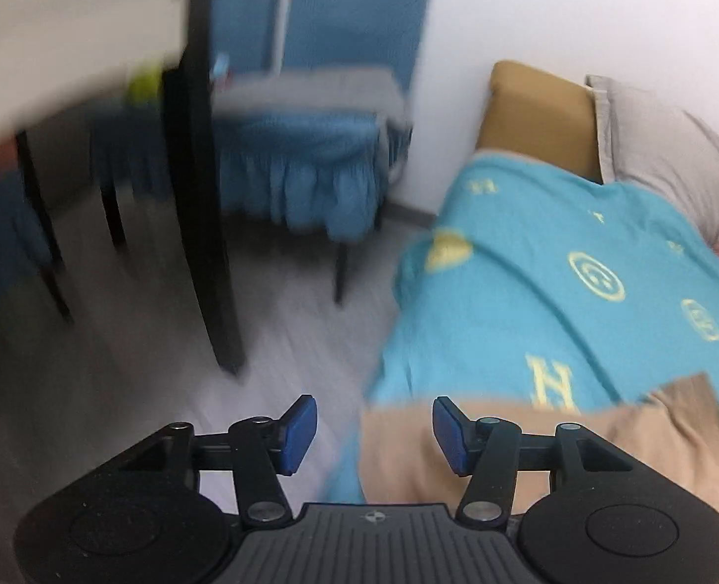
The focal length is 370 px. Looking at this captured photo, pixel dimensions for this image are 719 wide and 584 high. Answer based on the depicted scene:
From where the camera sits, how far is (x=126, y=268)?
2.724 feet

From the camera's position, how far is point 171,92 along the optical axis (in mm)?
313

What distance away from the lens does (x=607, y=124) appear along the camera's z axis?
0.550 m

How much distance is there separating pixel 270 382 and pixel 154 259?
1.625ft

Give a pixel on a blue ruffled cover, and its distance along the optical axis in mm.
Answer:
[298,169], 617 mm

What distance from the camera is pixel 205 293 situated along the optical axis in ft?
1.785

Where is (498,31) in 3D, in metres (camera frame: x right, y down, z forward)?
(0.314, -0.617, 0.660)

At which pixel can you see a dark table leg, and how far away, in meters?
[204, 218], 0.455 meters

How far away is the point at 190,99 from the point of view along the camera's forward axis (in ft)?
1.076

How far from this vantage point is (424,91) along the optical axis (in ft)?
2.710

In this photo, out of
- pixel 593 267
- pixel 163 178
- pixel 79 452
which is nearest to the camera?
pixel 593 267

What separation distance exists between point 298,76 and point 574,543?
0.814 meters

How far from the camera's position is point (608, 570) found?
0.034 m

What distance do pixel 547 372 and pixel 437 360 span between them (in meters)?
0.082

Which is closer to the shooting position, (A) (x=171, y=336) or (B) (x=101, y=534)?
(B) (x=101, y=534)

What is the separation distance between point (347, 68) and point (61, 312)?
34.98 inches

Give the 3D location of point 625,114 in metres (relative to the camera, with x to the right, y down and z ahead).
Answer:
(0.509, -0.359, 0.516)

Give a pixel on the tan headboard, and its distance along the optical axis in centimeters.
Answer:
(536, 114), 62.0 centimeters

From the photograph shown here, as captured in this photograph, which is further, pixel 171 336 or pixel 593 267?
pixel 171 336

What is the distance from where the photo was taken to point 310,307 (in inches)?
31.89
